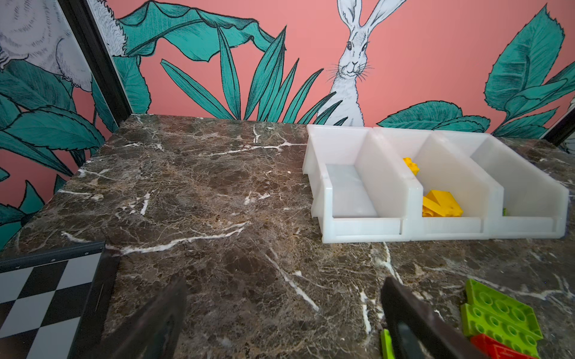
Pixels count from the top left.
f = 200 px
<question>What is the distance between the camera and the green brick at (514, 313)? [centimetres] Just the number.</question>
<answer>23.0</answer>
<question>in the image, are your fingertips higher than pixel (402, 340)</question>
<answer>yes</answer>
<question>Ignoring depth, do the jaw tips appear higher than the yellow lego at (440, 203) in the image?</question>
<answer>no</answer>
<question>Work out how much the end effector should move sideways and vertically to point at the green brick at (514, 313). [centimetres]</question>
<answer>26.6 to the right and 14.9 down</answer>
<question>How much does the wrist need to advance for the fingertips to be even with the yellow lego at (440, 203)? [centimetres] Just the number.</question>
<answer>19.1</answer>
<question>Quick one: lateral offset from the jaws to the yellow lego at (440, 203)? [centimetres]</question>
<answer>24.5 to the right</answer>
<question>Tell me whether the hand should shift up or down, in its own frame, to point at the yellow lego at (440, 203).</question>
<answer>down</answer>
